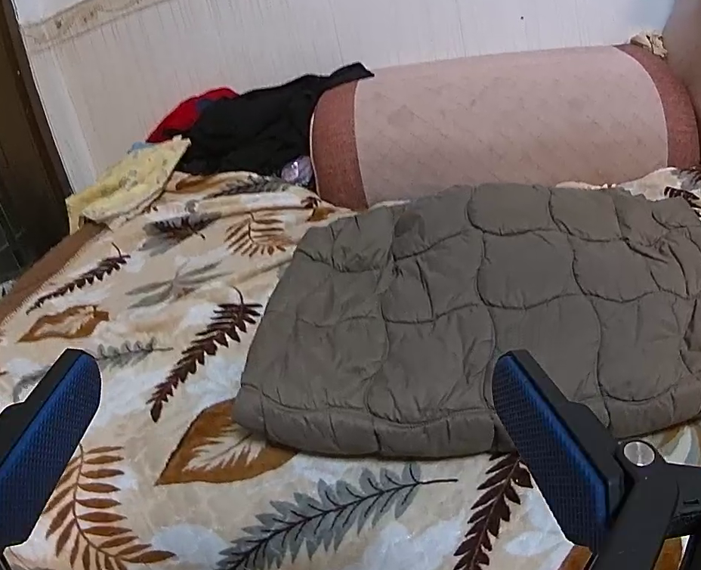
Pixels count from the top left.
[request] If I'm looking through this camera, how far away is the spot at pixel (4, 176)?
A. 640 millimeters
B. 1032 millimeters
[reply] B
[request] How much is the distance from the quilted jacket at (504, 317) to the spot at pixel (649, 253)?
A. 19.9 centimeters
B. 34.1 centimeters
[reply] A
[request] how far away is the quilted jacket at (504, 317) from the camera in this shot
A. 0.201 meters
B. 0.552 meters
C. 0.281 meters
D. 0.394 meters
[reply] D
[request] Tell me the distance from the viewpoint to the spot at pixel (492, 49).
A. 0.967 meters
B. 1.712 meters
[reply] A
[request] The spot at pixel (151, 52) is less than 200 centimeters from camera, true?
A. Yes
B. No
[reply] A
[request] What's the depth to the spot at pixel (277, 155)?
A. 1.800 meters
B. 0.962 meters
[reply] B
